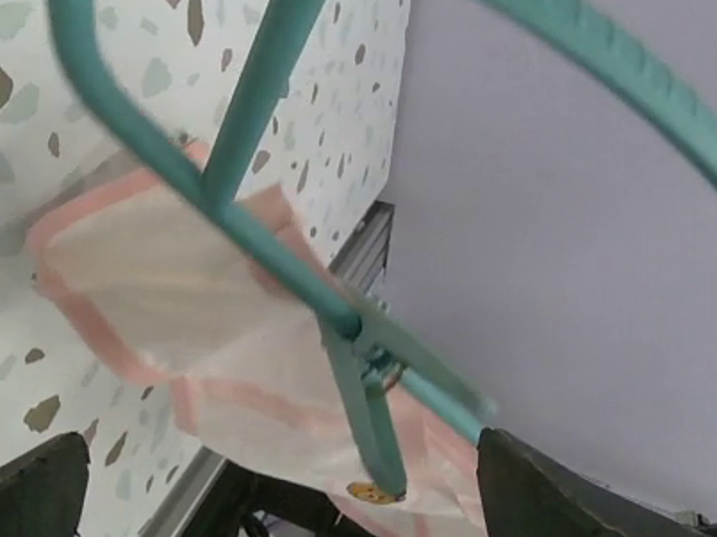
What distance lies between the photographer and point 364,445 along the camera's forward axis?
0.533 ft

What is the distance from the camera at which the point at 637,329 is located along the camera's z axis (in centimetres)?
67.9

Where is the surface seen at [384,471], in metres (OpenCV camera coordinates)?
(0.006, 0.049, 0.165)

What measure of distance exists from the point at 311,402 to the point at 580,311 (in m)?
0.534

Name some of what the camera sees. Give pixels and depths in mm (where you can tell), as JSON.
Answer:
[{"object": "teal clip", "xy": [362, 405], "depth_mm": 156}, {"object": "underwear", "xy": [195, 298]}]

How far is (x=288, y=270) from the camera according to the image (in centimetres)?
14.4

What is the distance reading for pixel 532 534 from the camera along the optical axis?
0.110 meters

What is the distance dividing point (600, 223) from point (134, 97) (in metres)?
0.477

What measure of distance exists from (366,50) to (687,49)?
0.236 metres

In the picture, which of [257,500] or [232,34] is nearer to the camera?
[232,34]

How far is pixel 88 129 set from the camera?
0.242 meters

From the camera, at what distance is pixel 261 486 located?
0.494 meters

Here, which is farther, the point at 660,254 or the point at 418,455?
the point at 660,254

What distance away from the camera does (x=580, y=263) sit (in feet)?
2.174

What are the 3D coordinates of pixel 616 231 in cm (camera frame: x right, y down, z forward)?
(22.7, -3.2, 63.0)

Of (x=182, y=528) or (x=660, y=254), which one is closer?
(x=182, y=528)

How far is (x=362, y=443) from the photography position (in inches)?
6.39

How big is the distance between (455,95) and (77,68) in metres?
0.542
